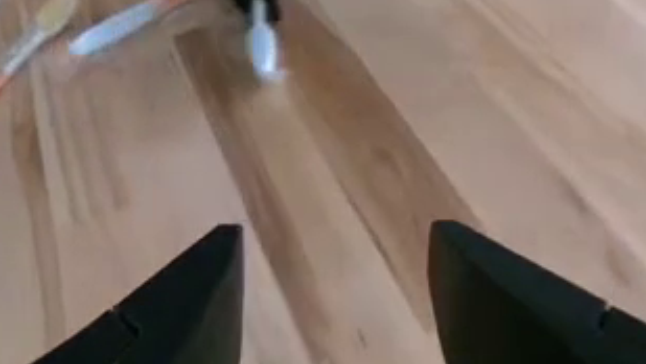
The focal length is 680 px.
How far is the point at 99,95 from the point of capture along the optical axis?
37.5 centimetres

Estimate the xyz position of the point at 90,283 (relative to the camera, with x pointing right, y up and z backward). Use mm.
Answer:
(-103, -44, -298)

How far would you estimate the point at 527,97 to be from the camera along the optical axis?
32.8 cm

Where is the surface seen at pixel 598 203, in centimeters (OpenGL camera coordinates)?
(11.3, -0.8, -28.6)

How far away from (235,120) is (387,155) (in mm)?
82

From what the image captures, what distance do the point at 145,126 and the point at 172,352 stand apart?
0.30 meters

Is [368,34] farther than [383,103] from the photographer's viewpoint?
Yes

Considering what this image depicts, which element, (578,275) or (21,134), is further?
(21,134)

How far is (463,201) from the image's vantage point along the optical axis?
29.7 centimetres

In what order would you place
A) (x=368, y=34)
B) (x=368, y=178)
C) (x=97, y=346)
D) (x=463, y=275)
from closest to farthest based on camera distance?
1. (x=97, y=346)
2. (x=463, y=275)
3. (x=368, y=178)
4. (x=368, y=34)

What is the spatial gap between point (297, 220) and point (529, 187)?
0.331 ft

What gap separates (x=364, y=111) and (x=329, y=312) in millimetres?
109

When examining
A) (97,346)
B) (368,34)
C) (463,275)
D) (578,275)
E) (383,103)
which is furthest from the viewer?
(368,34)

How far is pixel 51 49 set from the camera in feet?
1.34

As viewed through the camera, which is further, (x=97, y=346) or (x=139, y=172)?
(x=139, y=172)

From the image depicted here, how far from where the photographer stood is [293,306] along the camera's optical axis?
0.28 m

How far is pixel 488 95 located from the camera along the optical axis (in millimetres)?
332

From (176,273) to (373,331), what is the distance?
19.1 cm

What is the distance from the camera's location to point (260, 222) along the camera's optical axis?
0.30m

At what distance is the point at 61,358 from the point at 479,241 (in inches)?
2.32

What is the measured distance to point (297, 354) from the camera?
0.867ft

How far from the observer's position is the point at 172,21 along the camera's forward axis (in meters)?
0.41

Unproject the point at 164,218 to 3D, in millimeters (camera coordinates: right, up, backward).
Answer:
(-74, -17, -315)
